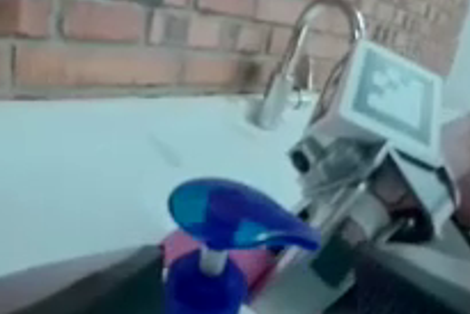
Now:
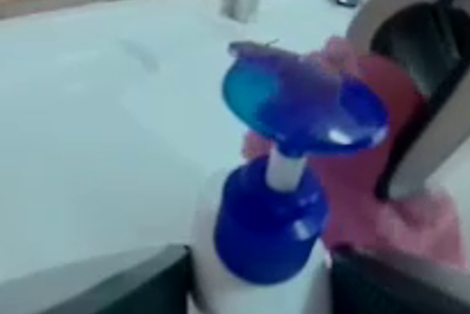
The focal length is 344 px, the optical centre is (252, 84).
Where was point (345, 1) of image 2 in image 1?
hidden
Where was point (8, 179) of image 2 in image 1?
[25, 247]
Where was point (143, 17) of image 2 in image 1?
[172, 116]
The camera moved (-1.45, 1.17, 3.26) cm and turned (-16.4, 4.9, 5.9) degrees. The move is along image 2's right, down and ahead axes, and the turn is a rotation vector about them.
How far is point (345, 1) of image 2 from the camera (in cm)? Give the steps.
Same point in image 1: hidden, so can't triangulate
Depth by eye ≈ 83.7 cm
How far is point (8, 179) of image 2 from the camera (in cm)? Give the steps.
Same point in image 1: (25, 247)
Lens distortion: too large to triangulate
Depth by eye ≈ 22.7 cm
